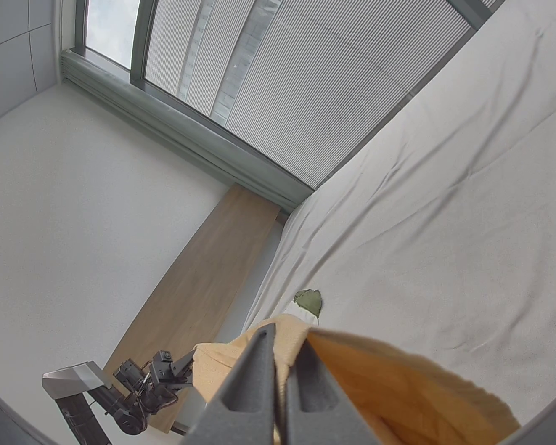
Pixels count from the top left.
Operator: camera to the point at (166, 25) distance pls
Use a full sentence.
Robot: The point at (166, 25) sits 38.9in from the camera.
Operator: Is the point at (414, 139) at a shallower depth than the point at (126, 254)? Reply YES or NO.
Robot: YES.
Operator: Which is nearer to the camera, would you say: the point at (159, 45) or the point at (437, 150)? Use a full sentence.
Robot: In the depth comparison of the point at (159, 45) and the point at (437, 150), the closer one is the point at (437, 150).
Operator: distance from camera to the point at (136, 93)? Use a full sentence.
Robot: The distance between the lens and the point at (136, 93) is 48.5in.
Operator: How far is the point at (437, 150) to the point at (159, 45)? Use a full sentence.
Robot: The distance of the point at (437, 150) from the point at (159, 45) is about 68.2in.
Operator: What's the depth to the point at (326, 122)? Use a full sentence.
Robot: Relative to the camera, the point at (326, 122) sits at a depth of 46.3in.
